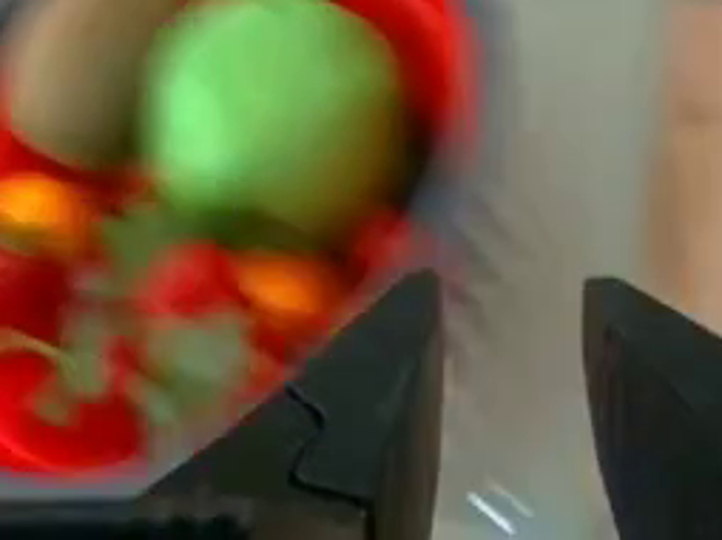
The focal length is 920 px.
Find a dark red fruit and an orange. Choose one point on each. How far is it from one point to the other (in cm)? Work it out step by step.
Dark red fruit: pixel (7, 288), depth ≈ 25.6 cm
Orange: pixel (44, 211), depth ≈ 27.5 cm
Gap across the image ≈ 2.0 cm
Depth gap = 27.5 - 25.6 = 1.9 cm
Distance = sqrt(gap across the image^2 + depth gap^2) = sqrt(2.0^2 + 1.9^2) = 2.8 cm
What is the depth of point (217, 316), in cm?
22.8
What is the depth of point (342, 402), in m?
0.07
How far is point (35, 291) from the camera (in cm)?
26.1
